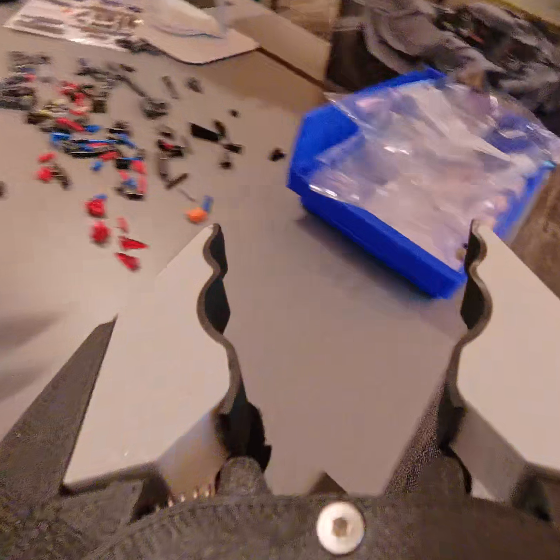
### How far does the spot at pixel x=366, y=49 lie from the point of view of this shot? No need to be exact.
58 cm

### What's the range from the camera to the spot at pixel x=194, y=400? No need to be exact.
7 cm

### Give me the depth of the spot at pixel x=411, y=68. No need to be exact.
55 cm

### Say the depth of the spot at pixel x=285, y=310. No need to be exact.
35 cm

